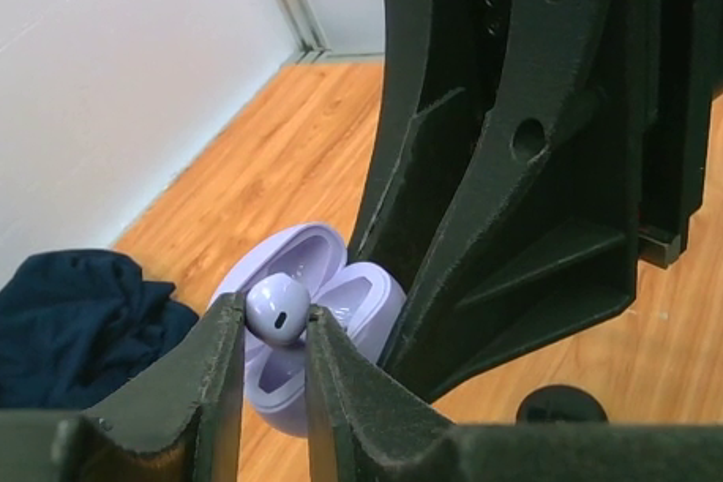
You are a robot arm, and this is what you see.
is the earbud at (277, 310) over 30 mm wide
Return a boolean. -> false
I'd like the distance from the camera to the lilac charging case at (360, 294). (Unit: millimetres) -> 161 mm from the camera.
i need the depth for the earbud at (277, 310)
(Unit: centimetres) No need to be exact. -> It's about 14 cm away.
